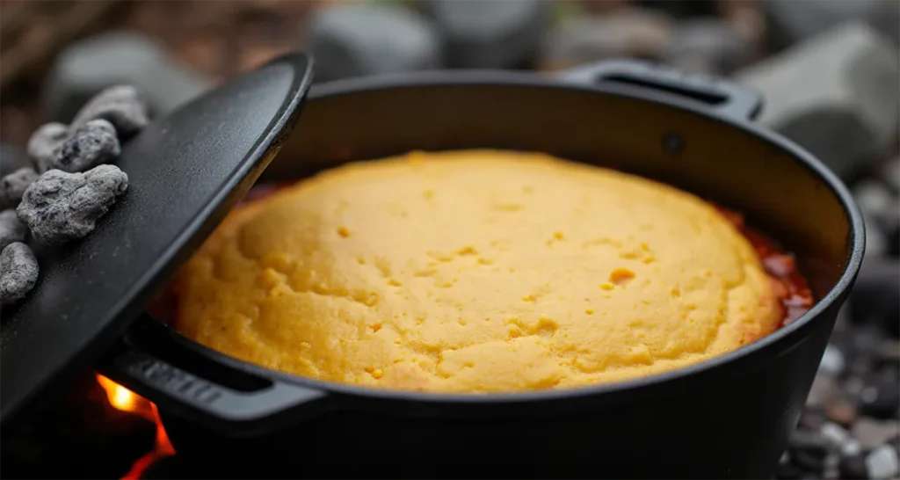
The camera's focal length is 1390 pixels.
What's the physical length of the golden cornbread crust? 22.7 centimetres
